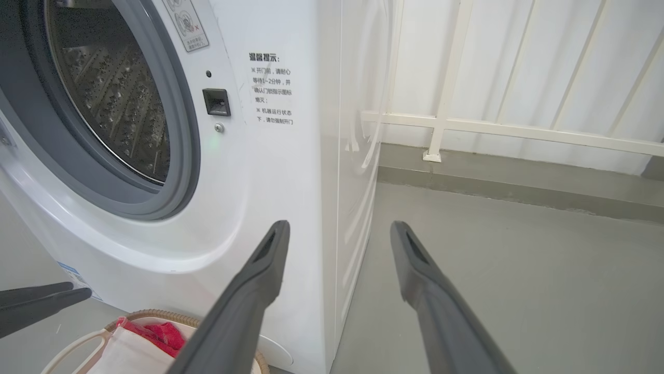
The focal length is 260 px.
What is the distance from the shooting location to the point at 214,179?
0.895ft

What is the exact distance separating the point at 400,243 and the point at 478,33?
1.21 metres

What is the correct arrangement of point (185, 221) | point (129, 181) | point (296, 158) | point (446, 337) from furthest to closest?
1. point (129, 181)
2. point (185, 221)
3. point (296, 158)
4. point (446, 337)

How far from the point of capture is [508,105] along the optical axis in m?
1.00

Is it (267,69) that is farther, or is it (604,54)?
(604,54)

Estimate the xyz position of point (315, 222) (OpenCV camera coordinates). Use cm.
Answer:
(-1.4, 1.2, 23.6)

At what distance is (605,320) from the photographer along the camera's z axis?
0.55 metres

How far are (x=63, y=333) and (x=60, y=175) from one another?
1.379 ft

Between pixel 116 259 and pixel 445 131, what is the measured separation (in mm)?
1251

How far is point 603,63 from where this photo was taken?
0.82 m

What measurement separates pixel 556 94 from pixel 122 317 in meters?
1.45

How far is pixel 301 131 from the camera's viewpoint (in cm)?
19.1

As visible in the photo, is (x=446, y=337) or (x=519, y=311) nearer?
(x=446, y=337)

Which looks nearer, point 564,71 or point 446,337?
point 446,337

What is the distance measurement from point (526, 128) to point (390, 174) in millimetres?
547

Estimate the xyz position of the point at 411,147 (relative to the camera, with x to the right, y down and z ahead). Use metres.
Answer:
(0.387, -0.295, 1.202)

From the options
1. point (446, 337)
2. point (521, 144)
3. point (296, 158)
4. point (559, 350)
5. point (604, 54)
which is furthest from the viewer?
point (521, 144)

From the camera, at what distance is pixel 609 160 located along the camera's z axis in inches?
40.07

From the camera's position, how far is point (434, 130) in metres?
1.05

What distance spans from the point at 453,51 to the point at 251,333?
3.643 feet

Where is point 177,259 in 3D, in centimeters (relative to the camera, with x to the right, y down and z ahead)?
(-22.8, 7.5, 37.6)

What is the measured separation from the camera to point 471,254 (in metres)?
0.74

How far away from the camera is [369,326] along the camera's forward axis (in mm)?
554
